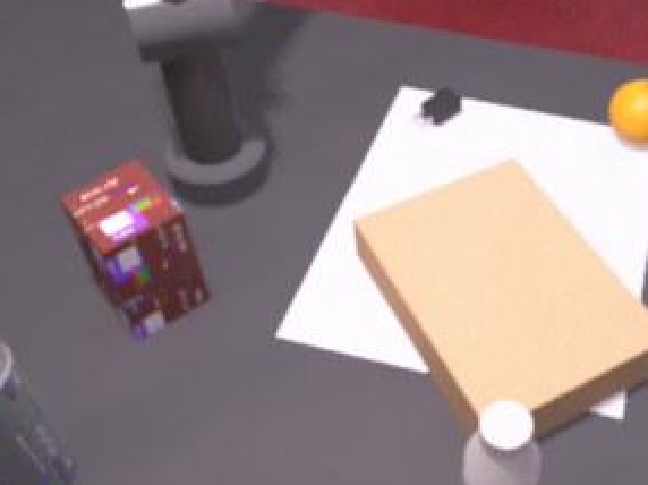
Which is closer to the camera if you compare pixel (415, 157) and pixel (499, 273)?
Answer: That would be pixel (499, 273).
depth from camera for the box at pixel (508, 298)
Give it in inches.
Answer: I'd say 25.9 inches.
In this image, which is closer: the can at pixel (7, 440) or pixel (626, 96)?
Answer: That would be the can at pixel (7, 440).
